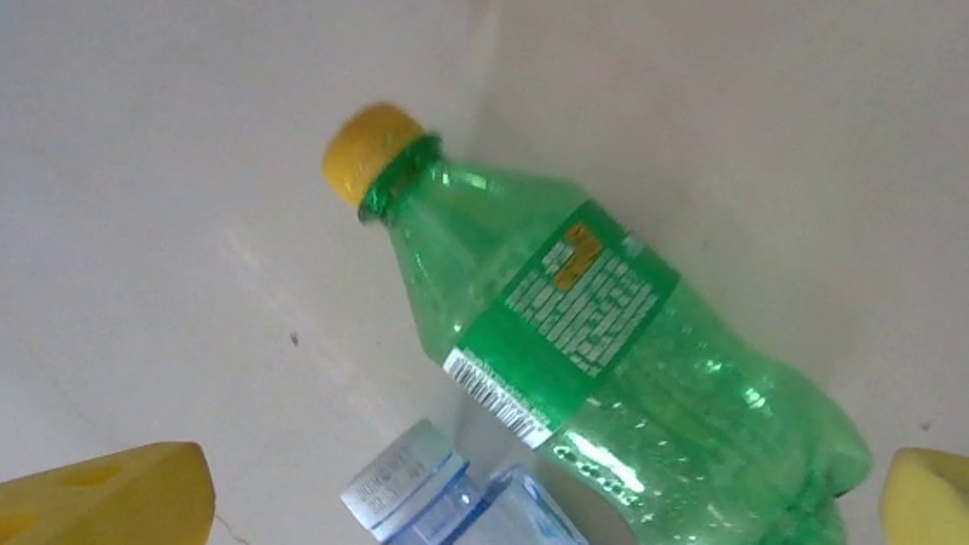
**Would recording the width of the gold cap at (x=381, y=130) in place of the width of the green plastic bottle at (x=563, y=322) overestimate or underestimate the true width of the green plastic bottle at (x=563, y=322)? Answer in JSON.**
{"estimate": "underestimate"}

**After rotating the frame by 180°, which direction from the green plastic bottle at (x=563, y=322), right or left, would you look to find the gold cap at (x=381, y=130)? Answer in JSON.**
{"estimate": "right"}

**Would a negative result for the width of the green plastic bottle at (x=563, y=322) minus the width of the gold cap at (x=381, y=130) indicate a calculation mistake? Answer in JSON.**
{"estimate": "yes"}

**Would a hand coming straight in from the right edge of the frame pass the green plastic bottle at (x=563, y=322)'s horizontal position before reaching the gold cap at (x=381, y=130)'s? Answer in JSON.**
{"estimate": "yes"}

